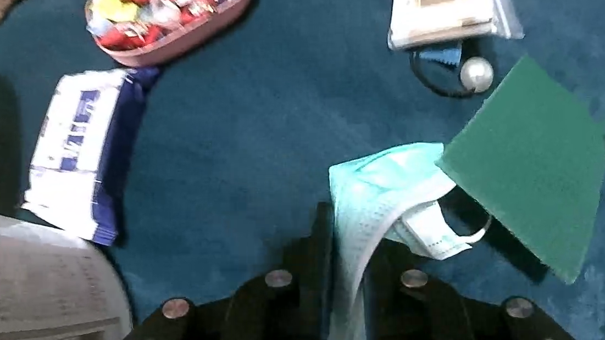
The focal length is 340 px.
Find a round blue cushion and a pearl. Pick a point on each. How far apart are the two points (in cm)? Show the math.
Round blue cushion: pixel (298, 104), depth ~ 21.4 cm
Pearl: pixel (474, 76), depth ~ 22.4 cm
Gap in the image plane ~ 12.1 cm
Depth gap = 22.4 - 21.4 = 1.0 cm
Total distance = sqrt(gap in the image plane**2 + depth gap**2) = sqrt(12.1**2 + 1.0**2) = 12.1 cm
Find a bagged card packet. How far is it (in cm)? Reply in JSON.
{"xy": [449, 5], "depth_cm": 21.8}
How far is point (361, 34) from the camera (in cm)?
24.5
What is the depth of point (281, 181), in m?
0.19
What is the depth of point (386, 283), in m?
0.08
